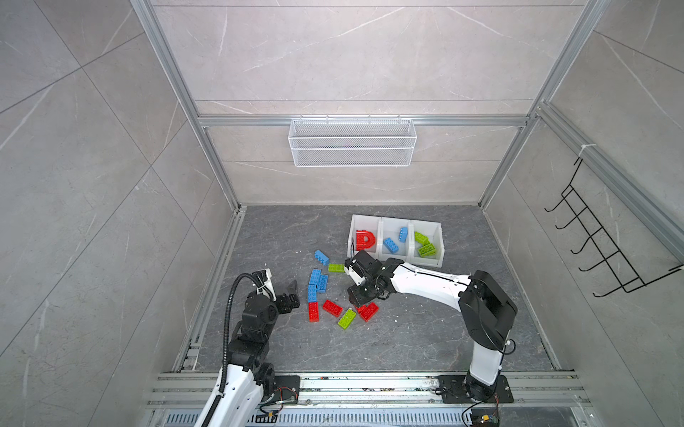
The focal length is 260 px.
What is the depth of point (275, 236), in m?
1.114
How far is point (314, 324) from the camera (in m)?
0.876
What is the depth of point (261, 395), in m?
0.639
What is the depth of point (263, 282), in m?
0.688
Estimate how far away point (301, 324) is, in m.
0.877
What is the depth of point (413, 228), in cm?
104.3
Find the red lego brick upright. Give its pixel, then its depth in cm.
(314, 308), 89.4 cm
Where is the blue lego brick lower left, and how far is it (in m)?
(312, 288), 0.939 m
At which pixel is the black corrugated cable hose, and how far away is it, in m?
(248, 275), 0.623 m
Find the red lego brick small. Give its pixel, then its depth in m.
(333, 309), 0.891 m
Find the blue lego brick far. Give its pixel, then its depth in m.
(323, 258), 1.011 m
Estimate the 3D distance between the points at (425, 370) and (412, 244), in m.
0.424
